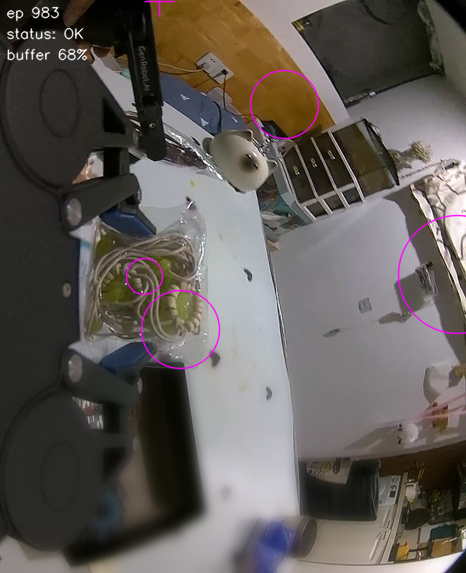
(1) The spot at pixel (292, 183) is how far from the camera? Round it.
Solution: 44 inches
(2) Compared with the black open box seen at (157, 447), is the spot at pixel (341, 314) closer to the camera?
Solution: no
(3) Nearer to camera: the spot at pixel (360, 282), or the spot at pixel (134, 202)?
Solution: the spot at pixel (134, 202)
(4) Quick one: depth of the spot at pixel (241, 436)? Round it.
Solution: 17 inches
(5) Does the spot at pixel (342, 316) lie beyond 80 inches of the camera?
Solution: no
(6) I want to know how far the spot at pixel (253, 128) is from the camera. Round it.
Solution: 46 inches
